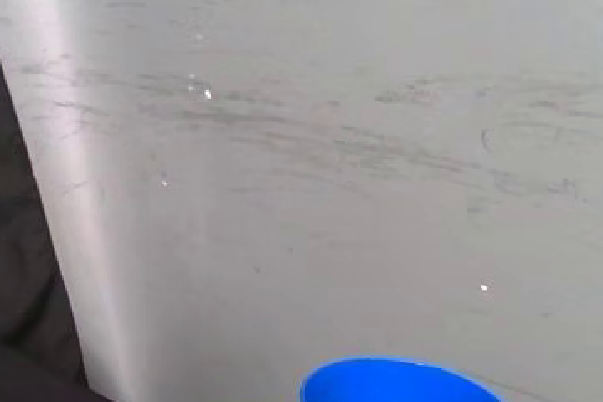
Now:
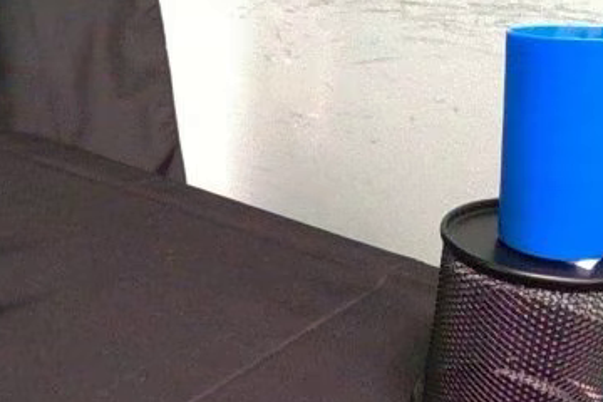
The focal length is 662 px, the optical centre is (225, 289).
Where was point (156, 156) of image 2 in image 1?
[35, 286]
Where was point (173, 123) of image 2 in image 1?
[50, 250]
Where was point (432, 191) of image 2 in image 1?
[320, 324]
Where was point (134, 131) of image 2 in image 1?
[8, 262]
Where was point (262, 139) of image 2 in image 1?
[148, 258]
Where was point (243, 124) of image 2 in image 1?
[129, 241]
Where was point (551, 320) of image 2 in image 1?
out of view
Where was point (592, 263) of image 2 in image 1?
out of view
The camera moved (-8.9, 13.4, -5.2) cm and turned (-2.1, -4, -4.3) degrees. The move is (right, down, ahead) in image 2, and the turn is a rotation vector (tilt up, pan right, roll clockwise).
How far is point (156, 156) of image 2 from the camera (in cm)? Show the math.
In image 1: (35, 286)
Lens distortion: small
With the camera's turn undone = (35, 286) rotated by (2.1, 4, 4.3) degrees = (86, 250)
Disparity in y = 250 - 156 = 94 px
Pixels from centre = 250 - 289 = -39 px
Depth = (focal length × move down - pixels from centre × move ahead) / disparity = (662 × 13.4 - (-39) × (-5.2)) / 94 = (8870.8 - 202.8) / 94 = 8668 / 94 = 92.2 cm
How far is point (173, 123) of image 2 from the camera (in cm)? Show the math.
In image 1: (50, 250)
Lens distortion: small
With the camera's turn undone = (50, 250) rotated by (2.1, 4, 4.3) degrees = (102, 215)
Disparity in y = 215 - 123 = 92 px
Pixels from centre = 215 - 289 = -74 px
Depth = (focal length × move down - pixels from centre × move ahead) / disparity = (662 × 13.4 - (-74) × (-5.2)) / 92 = (8870.8 - 384.8) / 92 = 8486 / 92 = 92.2 cm
